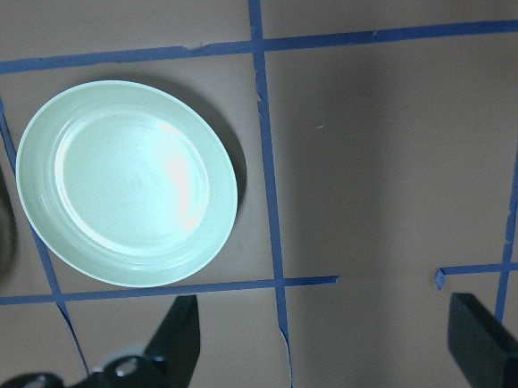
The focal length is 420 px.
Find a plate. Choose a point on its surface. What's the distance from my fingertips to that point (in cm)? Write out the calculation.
Where the fingertips would meet: at (322, 304), depth ≈ 15.9 cm
Plate: at (127, 182), depth ≈ 39.1 cm
Forward = object depth − fingertip depth = 39.1 − 15.9 = 23.2 cm
Right of the fingertips ≈ -16.6 cm
Down from the fingertips ≈ -5.8 cm
Distance = √(forward² + right² + down²) = √(23.2² + (-16.6)² + (-5.8)²) = 29.1 cm
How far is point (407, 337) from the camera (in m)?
0.470
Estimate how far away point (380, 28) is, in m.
0.350
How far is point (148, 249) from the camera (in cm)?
41.4
